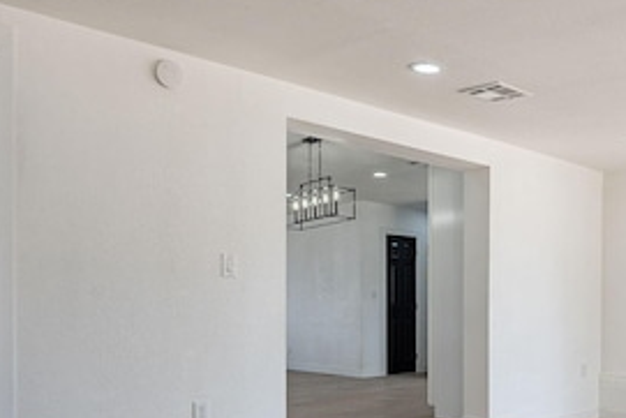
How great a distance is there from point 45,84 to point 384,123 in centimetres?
207

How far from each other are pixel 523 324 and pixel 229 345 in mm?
2740

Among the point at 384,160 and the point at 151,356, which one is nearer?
the point at 151,356

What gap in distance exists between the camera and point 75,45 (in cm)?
354

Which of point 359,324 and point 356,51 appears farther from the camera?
point 359,324

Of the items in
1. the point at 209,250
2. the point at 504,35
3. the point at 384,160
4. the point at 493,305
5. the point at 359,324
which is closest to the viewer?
the point at 504,35

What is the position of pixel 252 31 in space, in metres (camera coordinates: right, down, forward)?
(-0.25, -0.81, 3.43)

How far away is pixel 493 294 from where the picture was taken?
17.0 ft

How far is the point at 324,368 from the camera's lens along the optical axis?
10.5 m

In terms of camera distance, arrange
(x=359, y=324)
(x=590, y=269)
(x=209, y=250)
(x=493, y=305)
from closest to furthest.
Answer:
(x=209, y=250)
(x=493, y=305)
(x=590, y=269)
(x=359, y=324)

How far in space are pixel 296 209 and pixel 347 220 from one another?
1.39 m

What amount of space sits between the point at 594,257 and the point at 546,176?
108 cm

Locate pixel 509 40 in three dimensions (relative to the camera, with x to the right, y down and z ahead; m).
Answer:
(0.95, -0.80, 3.27)

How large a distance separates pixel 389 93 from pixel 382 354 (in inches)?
256

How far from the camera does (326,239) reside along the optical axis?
10808 mm

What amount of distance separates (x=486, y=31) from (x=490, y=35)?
57mm

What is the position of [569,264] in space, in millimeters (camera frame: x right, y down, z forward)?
(2358, 499, 5888)

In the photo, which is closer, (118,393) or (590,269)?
(118,393)

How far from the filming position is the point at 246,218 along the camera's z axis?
13.0 ft

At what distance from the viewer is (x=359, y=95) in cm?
437

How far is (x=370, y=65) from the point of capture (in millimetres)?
3790

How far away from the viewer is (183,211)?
3.75m

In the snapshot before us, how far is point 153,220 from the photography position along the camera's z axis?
3643mm
